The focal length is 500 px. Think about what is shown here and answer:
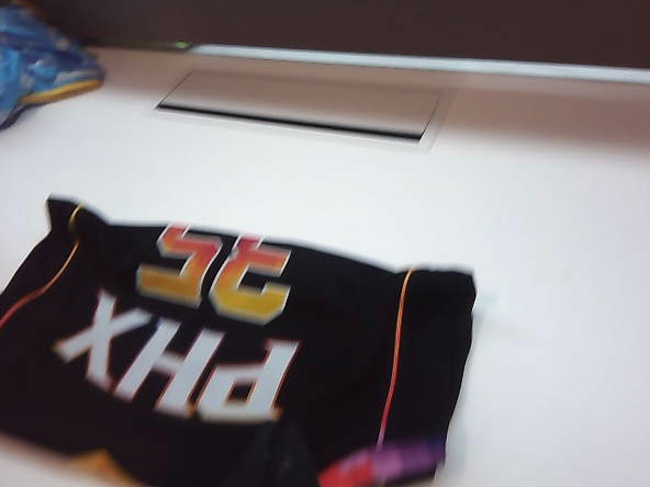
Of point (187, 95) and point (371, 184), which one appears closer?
point (371, 184)

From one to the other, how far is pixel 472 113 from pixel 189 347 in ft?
1.254

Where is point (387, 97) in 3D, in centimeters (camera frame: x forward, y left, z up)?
(60.0, -7.4, 17.5)

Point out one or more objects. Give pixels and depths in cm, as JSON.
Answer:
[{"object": "jersey", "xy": [216, 349], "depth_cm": 40.4}]

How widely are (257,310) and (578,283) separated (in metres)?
0.258

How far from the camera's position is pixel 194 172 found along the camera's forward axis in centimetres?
57.5

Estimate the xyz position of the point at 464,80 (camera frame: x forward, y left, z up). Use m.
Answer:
(0.592, -0.165, 0.193)

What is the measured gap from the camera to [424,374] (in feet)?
1.155

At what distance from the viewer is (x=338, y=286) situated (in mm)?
413

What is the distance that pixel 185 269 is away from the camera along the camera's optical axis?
17.72 inches

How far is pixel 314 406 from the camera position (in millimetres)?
354

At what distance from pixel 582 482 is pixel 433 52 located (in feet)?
1.550

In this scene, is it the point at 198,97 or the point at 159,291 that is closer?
the point at 159,291

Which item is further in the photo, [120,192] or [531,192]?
[120,192]

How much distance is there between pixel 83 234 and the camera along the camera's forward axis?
0.505m

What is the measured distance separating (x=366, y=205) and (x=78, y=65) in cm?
54.6

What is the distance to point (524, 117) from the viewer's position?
52.9 centimetres

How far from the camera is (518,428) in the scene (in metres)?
0.328
